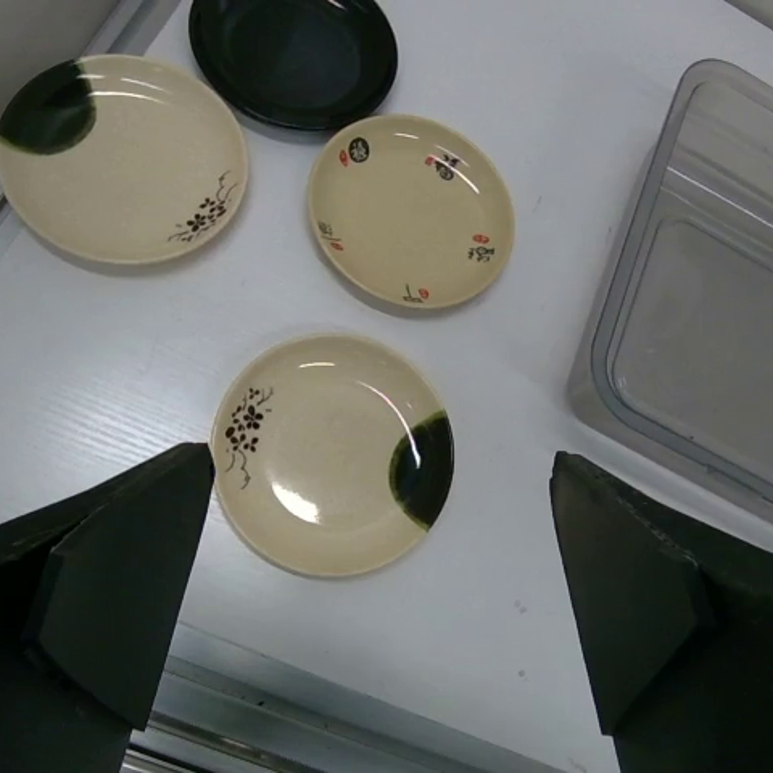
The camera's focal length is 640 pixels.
- Quick one: is the cream black-patched plate at (332,435) leftward of the tool tip?
- Yes.
- Are my fingertips within 0.21 metres of the black plate at (308,65)?
- No.
- What's the remaining forward stroke to the cream black-patched plate at (332,435)?
- 0.156 metres.
